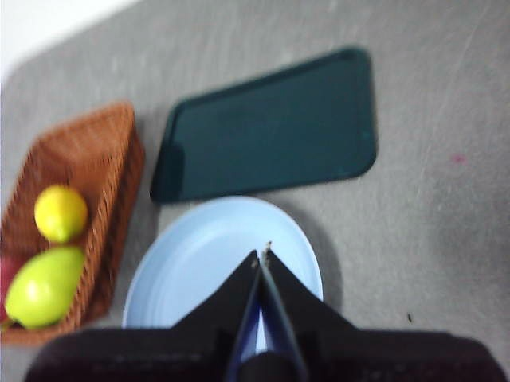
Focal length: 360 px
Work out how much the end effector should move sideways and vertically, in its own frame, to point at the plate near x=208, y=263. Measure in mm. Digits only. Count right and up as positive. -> [-54, -130]
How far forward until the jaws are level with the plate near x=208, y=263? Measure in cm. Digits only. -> 20.8
